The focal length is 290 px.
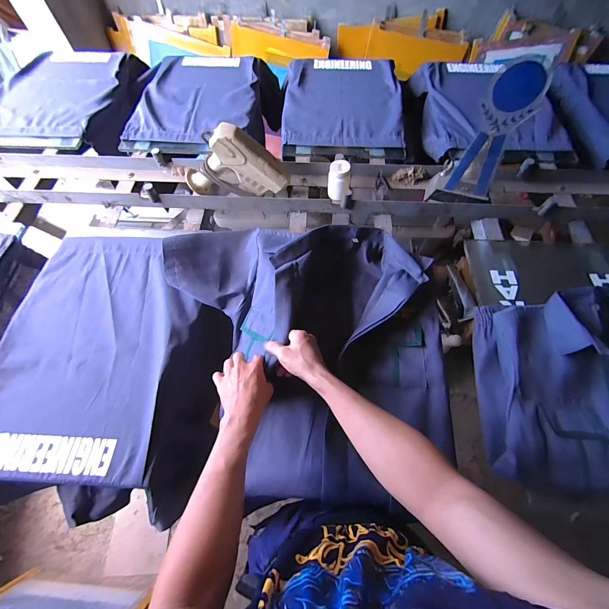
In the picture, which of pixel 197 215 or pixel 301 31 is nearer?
pixel 197 215

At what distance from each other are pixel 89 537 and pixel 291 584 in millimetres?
1440

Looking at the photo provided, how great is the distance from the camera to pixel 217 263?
2.247 feet

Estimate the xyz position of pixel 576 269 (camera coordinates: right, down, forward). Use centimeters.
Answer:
(70.7, -9.1, 74.6)

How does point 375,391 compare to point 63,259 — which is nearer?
point 375,391

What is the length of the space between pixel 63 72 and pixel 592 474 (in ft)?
6.795

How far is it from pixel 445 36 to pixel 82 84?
5.937ft

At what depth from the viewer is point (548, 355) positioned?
1.906ft

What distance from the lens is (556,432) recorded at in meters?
0.516

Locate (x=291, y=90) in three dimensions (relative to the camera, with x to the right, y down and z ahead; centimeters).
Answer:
(-5.0, -82.0, 110.7)

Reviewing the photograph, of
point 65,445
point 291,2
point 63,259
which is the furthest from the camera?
point 291,2

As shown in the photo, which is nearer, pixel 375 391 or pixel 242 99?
pixel 375 391

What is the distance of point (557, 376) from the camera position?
55.1cm

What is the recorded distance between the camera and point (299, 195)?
883 millimetres

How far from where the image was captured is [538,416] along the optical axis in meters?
0.527

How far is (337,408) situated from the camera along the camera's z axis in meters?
0.449

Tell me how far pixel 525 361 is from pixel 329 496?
0.457m

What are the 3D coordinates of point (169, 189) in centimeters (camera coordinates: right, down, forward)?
(-64.5, -54.9, 138.0)

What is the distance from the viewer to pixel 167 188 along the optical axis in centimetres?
137.5

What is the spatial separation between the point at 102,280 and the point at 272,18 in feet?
6.043

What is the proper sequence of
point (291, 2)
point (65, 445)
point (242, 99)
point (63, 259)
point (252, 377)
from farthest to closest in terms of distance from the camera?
point (291, 2) → point (242, 99) → point (63, 259) → point (65, 445) → point (252, 377)

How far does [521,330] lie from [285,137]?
900 millimetres

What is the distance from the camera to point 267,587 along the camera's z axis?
0.280 metres
